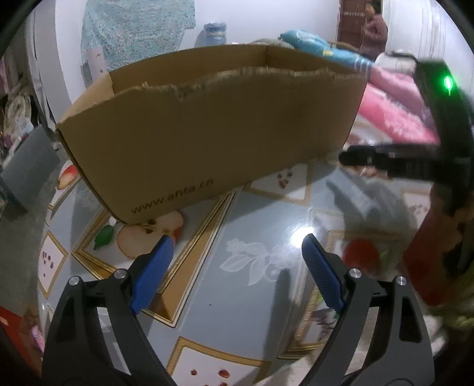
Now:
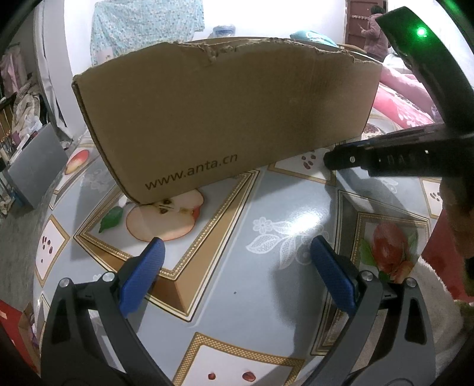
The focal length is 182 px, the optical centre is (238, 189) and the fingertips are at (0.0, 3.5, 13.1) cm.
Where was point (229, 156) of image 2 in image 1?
[205, 181]
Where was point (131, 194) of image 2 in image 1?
[119, 217]
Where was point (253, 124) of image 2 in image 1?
[227, 151]
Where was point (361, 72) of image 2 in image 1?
[343, 89]
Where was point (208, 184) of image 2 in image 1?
[187, 206]
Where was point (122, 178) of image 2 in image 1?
[109, 204]
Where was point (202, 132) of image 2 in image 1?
[178, 163]
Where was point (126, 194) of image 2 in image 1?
[114, 217]
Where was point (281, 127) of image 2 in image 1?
[256, 150]
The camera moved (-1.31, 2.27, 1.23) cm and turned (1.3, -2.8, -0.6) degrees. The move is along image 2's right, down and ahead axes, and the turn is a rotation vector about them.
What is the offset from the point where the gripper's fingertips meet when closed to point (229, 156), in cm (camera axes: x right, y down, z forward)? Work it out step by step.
Match in image 1: (205, 181)
Lens distortion: small
Corrected for the turn = (205, 181) rotated by (-1.3, 2.8, 0.6) degrees = (214, 185)
Shift in y = 185 - 156 = 29 px
Pixels from centre = 185 - 189 = -4 px
Depth = (focal length · move down - pixels from centre · move ahead) / shift = (182 · 2.27 - (-4) · 1.23) / 29 = (413.14 - (-4.92)) / 29 = 418.06 / 29 = 14.4 cm
Right of the camera = (x - centre x) · depth / focal length = (229 - 238) · 14.4 / 182 = -0.7 cm
Down from the camera = (y - centre y) · depth / focal length = (156 - 189) · 14.4 / 182 = -2.6 cm
Offset = (right, down, depth) - fingertips = (-0.7, -2.6, 14.4) - (0.0, 3.5, 13.1) = (-0.7, -6.1, 1.3) cm
Between the fingers? no
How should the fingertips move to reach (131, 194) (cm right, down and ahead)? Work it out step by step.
Match in image 1: (119, 217)
Lens distortion: too large to triangulate
Depth ≈ 12.6 cm
Right of the camera ≈ -8.4 cm
Down from the camera ≈ 0.4 cm
Offset = (right, down, depth) - fingertips = (-8.4, 0.4, 12.6) - (0.0, 3.5, 13.1) = (-8.4, -3.1, -0.5) cm
Between the fingers? no
